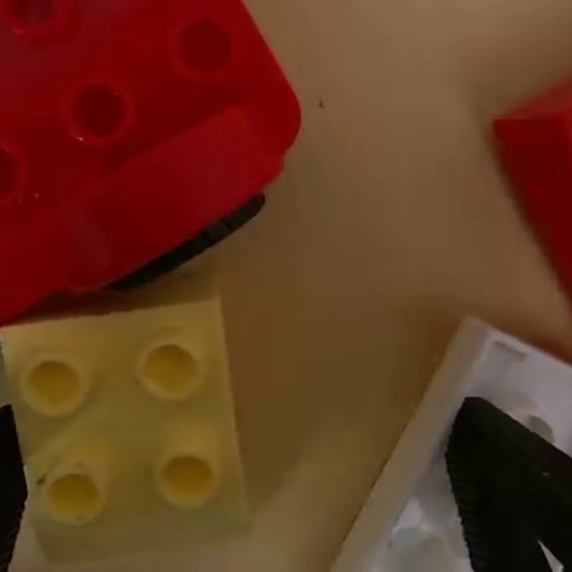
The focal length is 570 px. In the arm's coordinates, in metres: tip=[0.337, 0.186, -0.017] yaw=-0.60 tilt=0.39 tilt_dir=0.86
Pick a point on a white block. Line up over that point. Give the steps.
White block: pixel (406, 531)
Where the gripper would land: (241, 433)
Error right in the picture ≈ 0.029 m
Error up in the picture ≈ -0.019 m
Picture right, in the arm's axes = (cos(yaw), sin(yaw)) = (cos(-0.60), sin(-0.60)) = (0.825, -0.565)
Picture up, in the arm's axes = (-sin(yaw), cos(yaw)) = (0.565, 0.825)
Move = error right × picture right + error up × picture up = 0.029 × (0.825, -0.565) + (-0.019) × (0.565, 0.825) = (0.013, -0.032) m
New position = tip + move = (0.337, 0.186) + (0.013, -0.032) = (0.350, 0.154) m
Length of the move = √(0.013² + (-0.032)²) = 0.035 m
Lined up before the move (within 0.02 m)? 0.035 ≥ 0.02, so no
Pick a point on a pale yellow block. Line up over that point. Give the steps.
Pale yellow block: pixel (120, 388)
Where the gripper would land: (241, 433)
Error right in the picture ≈ -0.018 m
Error up in the picture ≈ 0.013 m
Picture right, in the arm's axes = (cos(yaw), sin(yaw)) = (cos(-0.60), sin(-0.60)) = (0.825, -0.565)
Picture up, in the arm's axes = (-sin(yaw), cos(yaw)) = (0.565, 0.825)
Move = error right × picture right + error up × picture up = -0.018 × (0.825, -0.565) + 0.013 × (0.565, 0.825) = (-0.008, 0.021) m
New position = tip + move = (0.337, 0.186) + (-0.008, 0.021) = (0.329, 0.207) m
Length of the move = √((-0.008)² + 0.021²) = 0.022 m
Lined up before the move (within 0.02 m)? 0.022 ≥ 0.02, so no
